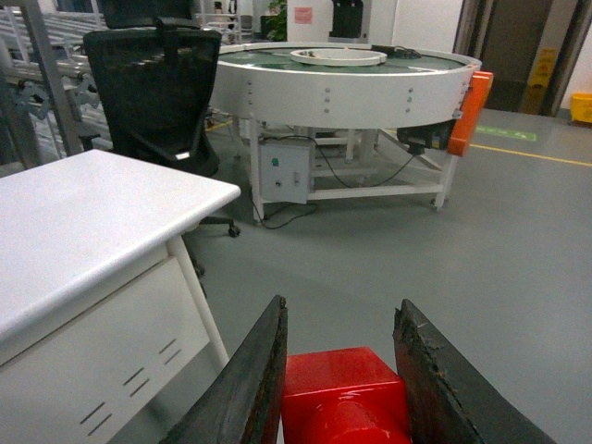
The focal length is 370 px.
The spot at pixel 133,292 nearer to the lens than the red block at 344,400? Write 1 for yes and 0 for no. 0
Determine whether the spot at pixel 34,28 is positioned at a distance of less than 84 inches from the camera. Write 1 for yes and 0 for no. 1
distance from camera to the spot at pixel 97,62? 117.9 centimeters
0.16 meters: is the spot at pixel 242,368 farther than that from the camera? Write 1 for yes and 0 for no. 0
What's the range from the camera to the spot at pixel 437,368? 7.2 centimeters
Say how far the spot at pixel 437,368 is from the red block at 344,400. 2.2 centimeters
